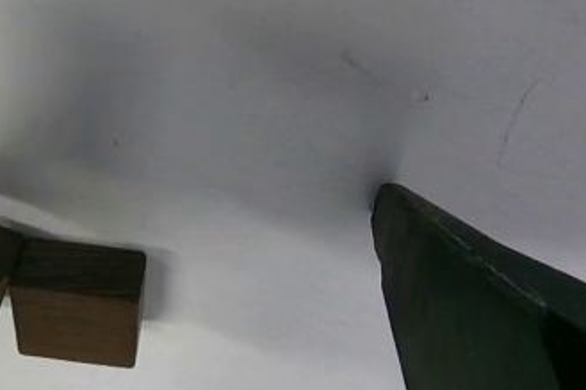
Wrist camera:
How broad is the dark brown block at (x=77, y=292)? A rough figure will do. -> approximately 0.03 metres
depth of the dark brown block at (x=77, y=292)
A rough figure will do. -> approximately 0.16 metres
